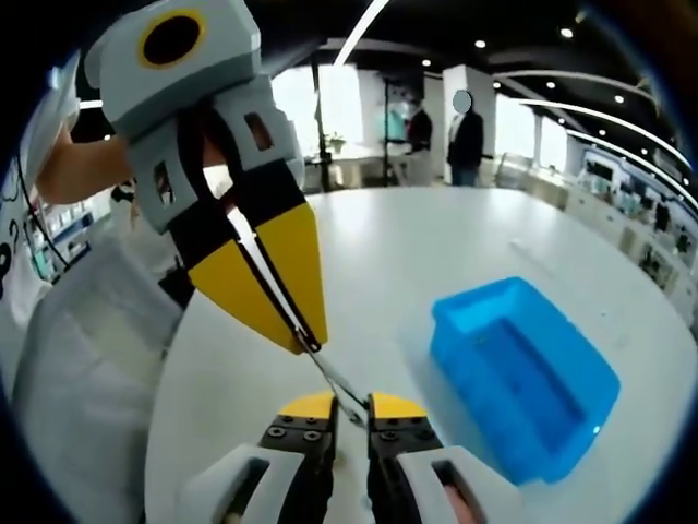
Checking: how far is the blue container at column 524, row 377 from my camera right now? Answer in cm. 16.1 centimeters.
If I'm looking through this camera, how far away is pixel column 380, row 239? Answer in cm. 41.6 centimeters.
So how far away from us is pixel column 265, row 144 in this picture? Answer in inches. 3.1 inches.
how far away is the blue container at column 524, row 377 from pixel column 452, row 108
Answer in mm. 3837 millimeters.
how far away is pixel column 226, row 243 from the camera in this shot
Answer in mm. 73 millimeters.
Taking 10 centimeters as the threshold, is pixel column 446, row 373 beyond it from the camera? Yes.
